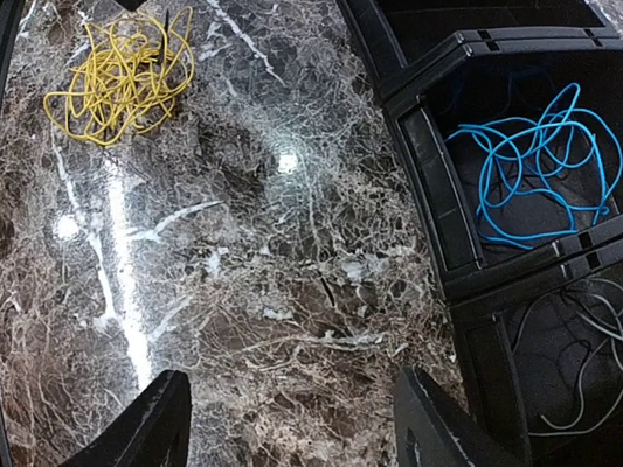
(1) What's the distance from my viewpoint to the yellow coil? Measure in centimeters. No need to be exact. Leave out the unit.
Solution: 28
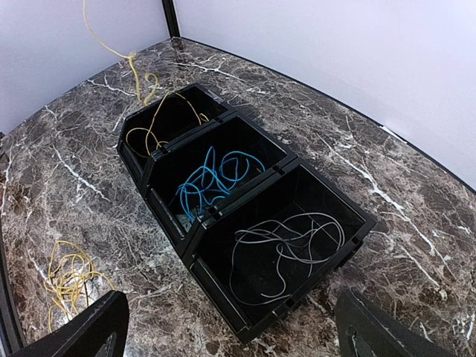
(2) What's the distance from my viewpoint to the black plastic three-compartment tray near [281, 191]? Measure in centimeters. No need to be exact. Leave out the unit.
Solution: 30
